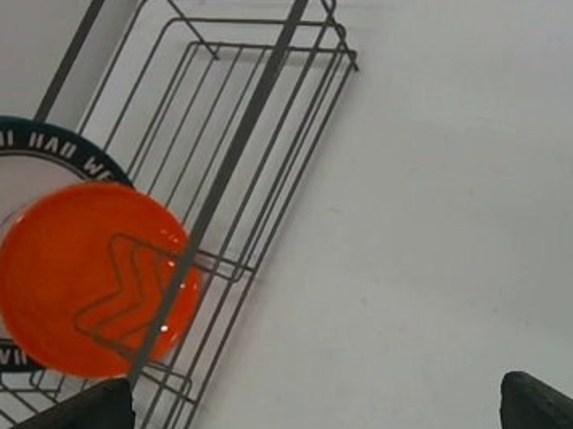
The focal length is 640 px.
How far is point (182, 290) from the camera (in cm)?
53.2
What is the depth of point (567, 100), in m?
0.41
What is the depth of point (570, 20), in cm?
43.1
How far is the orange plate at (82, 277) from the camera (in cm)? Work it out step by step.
Actual size ≈ 14.4 cm
Edge pixels: (40, 362), (120, 186)
Size in the image = √((120 − 40)² + (362 − 186)²) = 193 px
Distance = focal length × actual size / size in the image = 640 × 14.4 / 193 = 47.8 cm
